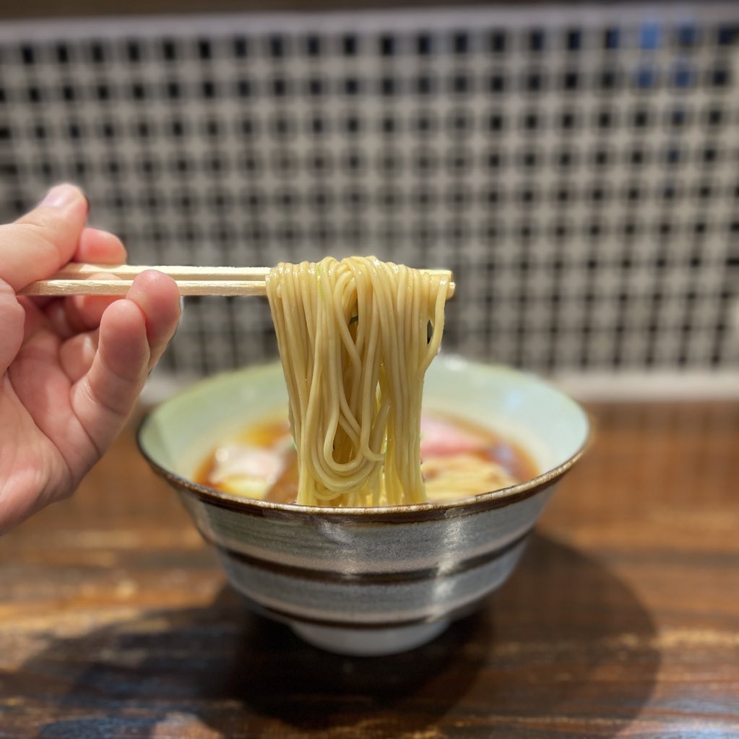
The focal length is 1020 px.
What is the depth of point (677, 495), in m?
0.577
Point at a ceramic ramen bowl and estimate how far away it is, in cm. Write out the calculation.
Position in the image: (367, 547)
Opposite edges: (193, 517), (548, 499)
Size in pixels = sqrt((548 - 193)**2 + (517 - 499)**2) = 355 px
Real size ~ 14.0 cm
Distance = focal length * real size / size in pixels = 1020 * 14.0 / 355 = 40.2 cm
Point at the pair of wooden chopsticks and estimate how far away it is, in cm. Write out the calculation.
Position in the image: (181, 276)
Opposite edges: (19, 293), (450, 276)
Size in pixels = sqrt((450 - 19)**2 + (293 - 276)**2) = 431 px
Real size ~ 16.9 cm
Distance = focal length * real size / size in pixels = 1020 * 16.9 / 431 = 40.0 cm
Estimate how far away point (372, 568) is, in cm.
38.4
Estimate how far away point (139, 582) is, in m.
0.500
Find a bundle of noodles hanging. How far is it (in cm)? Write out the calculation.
Position in the image: (355, 374)
Opposite edges: (353, 256), (360, 505)
Size in pixels = sqrt((360 - 353)**2 + (505 - 256)**2) = 249 px
Real size ~ 9.9 cm
Distance = focal length * real size / size in pixels = 1020 * 9.9 / 249 = 40.6 cm
